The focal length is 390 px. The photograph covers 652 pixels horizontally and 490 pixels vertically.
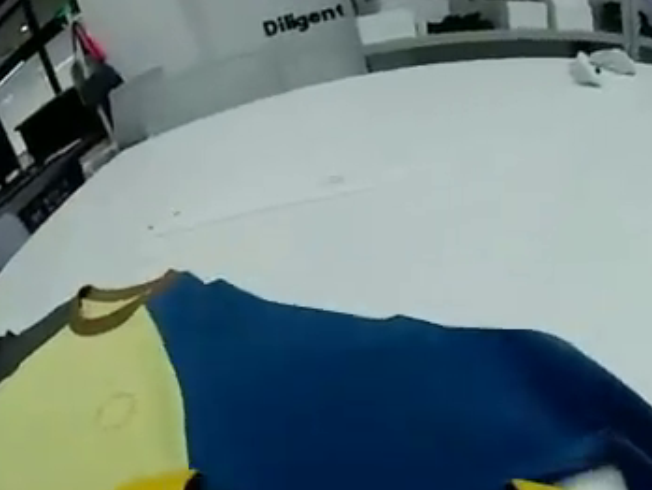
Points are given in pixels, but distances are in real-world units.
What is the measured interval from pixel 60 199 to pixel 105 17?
1205 millimetres

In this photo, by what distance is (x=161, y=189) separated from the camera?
1.900 ft

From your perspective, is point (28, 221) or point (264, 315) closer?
point (264, 315)

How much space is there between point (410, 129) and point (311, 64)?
216.2cm

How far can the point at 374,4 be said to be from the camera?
1843 mm

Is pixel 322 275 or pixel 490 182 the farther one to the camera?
pixel 490 182

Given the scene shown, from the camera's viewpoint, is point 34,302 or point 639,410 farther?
point 34,302

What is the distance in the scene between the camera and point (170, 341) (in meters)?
0.265

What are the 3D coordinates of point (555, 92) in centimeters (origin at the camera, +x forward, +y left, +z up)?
(53.9, -36.9, 26.7)

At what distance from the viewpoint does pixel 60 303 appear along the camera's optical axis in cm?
38.5

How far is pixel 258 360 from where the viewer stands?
22.9cm

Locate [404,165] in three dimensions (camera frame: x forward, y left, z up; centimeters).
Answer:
(40.8, -8.2, 8.6)

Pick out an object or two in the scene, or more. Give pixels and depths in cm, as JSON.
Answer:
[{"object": "white table", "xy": [510, 191], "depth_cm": 31.9}, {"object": "garment", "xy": [286, 416], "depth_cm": 19.0}, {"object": "olive-brown collar", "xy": [109, 303], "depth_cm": 33.8}]

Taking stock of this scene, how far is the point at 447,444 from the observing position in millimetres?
156

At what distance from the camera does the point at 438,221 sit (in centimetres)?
30.7

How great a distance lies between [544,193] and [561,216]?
3.8cm

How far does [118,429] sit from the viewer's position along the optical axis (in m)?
0.209

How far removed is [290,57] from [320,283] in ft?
8.021
